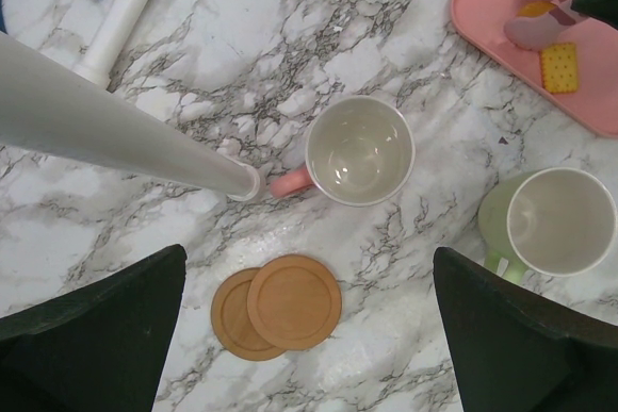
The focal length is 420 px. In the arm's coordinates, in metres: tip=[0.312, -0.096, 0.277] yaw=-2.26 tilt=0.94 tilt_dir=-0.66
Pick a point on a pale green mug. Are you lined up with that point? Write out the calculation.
Pale green mug: pixel (548, 220)
Going straight down, the gripper lands at: (331, 242)
Gap right in the picture ≈ 0.198 m
Gap up in the picture ≈ 0.019 m
Picture right, in the arm's axes = (cos(yaw), sin(yaw)) = (cos(-2.26), sin(-2.26)) = (-0.636, -0.772)
Picture up, in the arm's axes = (-sin(yaw), cos(yaw)) = (0.772, -0.636)
Move = gap right · picture right + gap up · picture up = 0.198 · (-0.636, -0.772) + 0.019 · (0.772, -0.636) = (-0.111, -0.165) m
Goal = tip + move = (0.312, -0.096) + (-0.111, -0.165) = (0.201, -0.261) m
Length of the move = √((-0.111)² + (-0.165)²) = 0.199 m
Lined up (within 0.02 m)? 0.199 ≥ 0.02, so no
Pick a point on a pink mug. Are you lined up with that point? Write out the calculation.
Pink mug: pixel (360, 150)
Going straight down, the gripper lands at: (331, 242)
Gap right in the picture ≈ 0.028 m
Gap up in the picture ≈ 0.088 m
Picture right, in the arm's axes = (cos(yaw), sin(yaw)) = (cos(-2.26), sin(-2.26)) = (-0.636, -0.772)
Picture up, in the arm's axes = (-sin(yaw), cos(yaw)) = (0.772, -0.636)
Move = gap right · picture right + gap up · picture up = 0.028 · (-0.636, -0.772) + 0.088 · (0.772, -0.636) = (0.050, -0.078) m
Goal = tip + move = (0.312, -0.096) + (0.050, -0.078) = (0.362, -0.174) m
Length of the move = √(0.050² + (-0.078)²) = 0.093 m
Lined up (within 0.02 m)? 0.093 ≥ 0.02, so no
